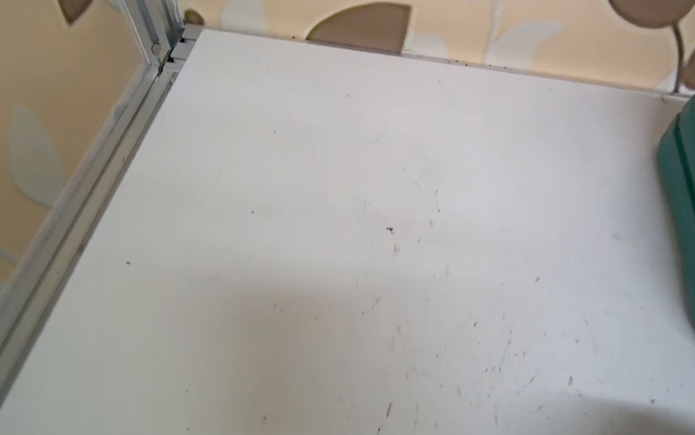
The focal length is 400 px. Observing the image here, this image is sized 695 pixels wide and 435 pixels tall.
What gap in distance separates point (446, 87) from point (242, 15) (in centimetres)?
21.0

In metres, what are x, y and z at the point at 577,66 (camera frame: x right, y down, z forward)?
(0.221, -0.133, 0.393)

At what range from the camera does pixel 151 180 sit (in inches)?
11.67

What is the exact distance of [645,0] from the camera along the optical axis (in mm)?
351

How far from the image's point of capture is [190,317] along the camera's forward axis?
236mm

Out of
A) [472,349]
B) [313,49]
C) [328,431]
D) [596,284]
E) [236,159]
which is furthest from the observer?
[313,49]

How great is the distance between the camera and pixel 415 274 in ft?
0.835

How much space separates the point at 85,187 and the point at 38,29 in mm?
105

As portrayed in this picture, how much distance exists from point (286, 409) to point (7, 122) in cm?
26.1

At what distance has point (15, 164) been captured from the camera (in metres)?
0.293

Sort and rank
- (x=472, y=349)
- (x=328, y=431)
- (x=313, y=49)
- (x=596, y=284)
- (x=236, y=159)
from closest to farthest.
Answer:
(x=328, y=431)
(x=472, y=349)
(x=596, y=284)
(x=236, y=159)
(x=313, y=49)

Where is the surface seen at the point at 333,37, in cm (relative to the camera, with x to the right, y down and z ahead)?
(-1.3, -16.2, 41.7)

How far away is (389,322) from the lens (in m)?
0.235

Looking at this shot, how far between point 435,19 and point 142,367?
1.182 feet

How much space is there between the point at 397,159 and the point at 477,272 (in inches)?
4.10

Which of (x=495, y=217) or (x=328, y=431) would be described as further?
(x=495, y=217)

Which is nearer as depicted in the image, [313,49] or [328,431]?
[328,431]

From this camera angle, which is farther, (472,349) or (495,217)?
(495,217)

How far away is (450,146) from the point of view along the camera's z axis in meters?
0.322

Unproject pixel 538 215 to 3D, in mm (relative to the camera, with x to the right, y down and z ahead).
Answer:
(137, 0, 284)

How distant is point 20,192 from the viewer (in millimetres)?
296

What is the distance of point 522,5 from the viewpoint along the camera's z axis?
0.370m

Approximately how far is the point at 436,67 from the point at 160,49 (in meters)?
0.261
